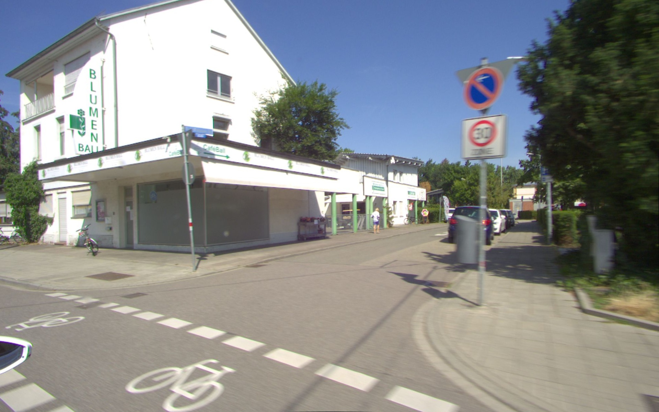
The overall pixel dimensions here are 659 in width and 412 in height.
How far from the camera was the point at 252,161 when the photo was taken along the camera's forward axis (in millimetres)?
12160

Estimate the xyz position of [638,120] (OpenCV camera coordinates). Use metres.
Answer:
(4.31, -1.23, 4.71)

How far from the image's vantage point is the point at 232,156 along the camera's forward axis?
11.3 meters

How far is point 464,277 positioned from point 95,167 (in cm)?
1245

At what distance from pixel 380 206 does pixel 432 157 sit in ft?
76.2

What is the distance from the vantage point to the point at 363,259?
401 inches

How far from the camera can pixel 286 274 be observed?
8181 millimetres

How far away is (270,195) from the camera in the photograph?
16.2m

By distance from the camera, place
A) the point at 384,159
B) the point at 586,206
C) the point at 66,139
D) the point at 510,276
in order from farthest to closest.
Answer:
1. the point at 384,159
2. the point at 66,139
3. the point at 510,276
4. the point at 586,206

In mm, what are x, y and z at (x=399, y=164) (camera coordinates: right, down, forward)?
(7396, -4863, 35863)

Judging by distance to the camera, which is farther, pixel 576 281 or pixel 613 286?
pixel 576 281

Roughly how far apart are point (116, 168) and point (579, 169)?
44.7ft

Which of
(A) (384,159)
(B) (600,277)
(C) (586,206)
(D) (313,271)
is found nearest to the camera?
(B) (600,277)

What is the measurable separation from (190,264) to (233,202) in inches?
175

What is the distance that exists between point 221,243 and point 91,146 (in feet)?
26.8

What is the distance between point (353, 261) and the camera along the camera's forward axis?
32.5 feet

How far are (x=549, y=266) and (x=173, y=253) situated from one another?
38.3ft

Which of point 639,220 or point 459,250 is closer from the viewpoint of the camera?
point 639,220

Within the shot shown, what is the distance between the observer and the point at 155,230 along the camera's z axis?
13.9m

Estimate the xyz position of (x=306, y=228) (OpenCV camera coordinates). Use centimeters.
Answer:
(-129, 86, 1880)

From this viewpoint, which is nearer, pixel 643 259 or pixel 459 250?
pixel 643 259

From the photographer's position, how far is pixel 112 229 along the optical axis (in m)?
15.7

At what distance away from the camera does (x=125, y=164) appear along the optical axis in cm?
1096
